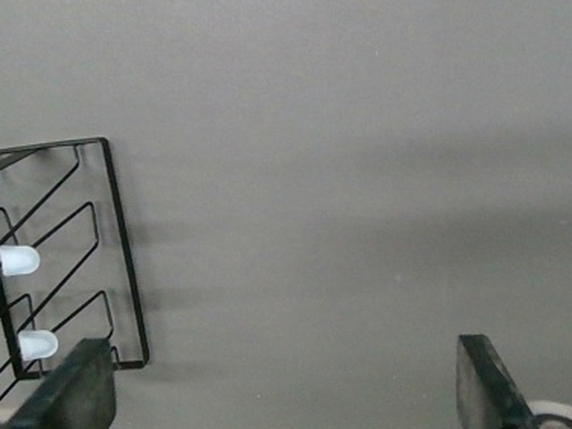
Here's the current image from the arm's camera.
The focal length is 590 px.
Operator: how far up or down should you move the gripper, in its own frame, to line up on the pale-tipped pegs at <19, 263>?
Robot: down: 3 centimetres
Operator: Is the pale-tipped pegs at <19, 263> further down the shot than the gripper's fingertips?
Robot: no
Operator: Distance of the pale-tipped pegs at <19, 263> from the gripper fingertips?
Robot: 30 centimetres
